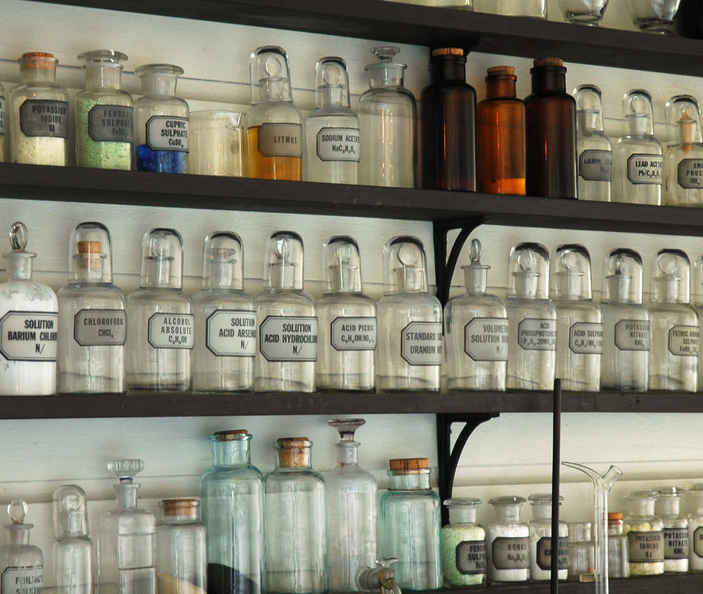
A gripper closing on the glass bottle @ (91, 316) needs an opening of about 9 centimetres.
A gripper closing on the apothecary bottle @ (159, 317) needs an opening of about 9 centimetres.
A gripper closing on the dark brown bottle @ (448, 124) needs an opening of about 8 centimetres.
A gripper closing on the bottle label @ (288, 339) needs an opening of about 8 centimetres.
